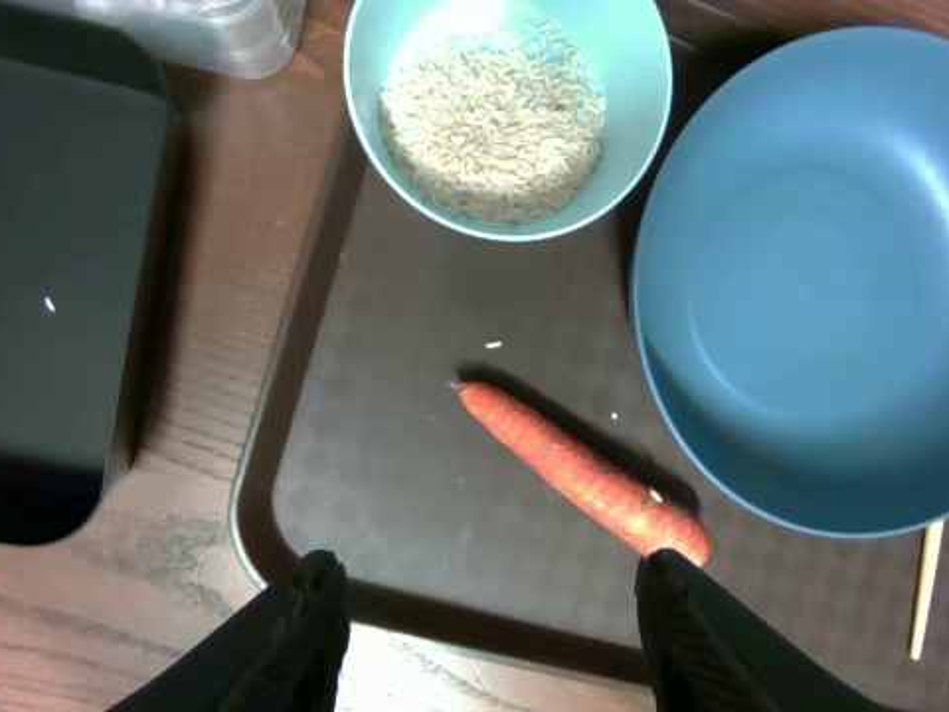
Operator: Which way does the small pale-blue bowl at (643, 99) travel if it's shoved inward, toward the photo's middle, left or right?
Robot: Left.
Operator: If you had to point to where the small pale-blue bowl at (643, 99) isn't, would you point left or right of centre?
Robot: Left.
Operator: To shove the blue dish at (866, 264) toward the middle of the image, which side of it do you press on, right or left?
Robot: Right.
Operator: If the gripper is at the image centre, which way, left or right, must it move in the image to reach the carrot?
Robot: Right.
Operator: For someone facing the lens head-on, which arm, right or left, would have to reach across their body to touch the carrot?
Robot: Right.
